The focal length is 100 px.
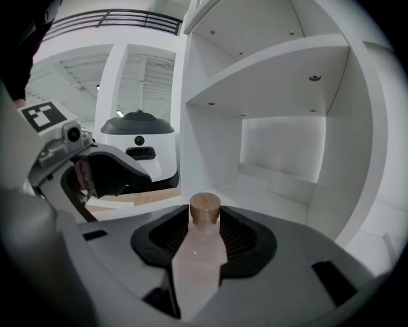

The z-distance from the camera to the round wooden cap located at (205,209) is 9 centimeters.
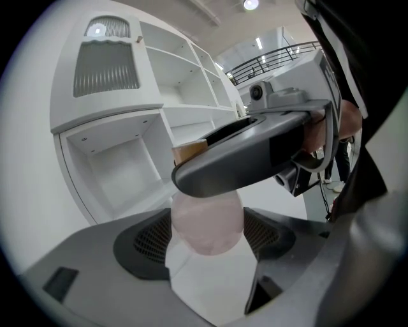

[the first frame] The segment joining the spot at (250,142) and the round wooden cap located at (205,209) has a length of 33 centimeters.
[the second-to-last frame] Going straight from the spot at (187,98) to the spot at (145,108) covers 485 centimeters.
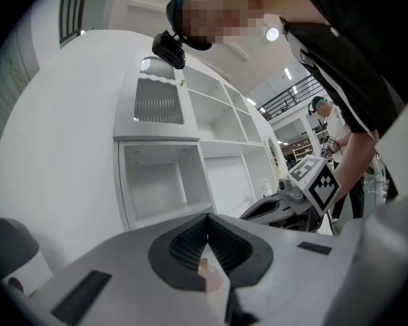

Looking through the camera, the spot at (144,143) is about 29 centimeters away.
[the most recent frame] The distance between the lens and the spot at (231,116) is 73 centimeters.
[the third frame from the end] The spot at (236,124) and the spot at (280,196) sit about 27 centimeters from each other.
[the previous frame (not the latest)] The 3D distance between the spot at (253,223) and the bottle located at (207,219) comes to 3 centimeters.
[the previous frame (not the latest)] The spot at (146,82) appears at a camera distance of 22 centimeters.
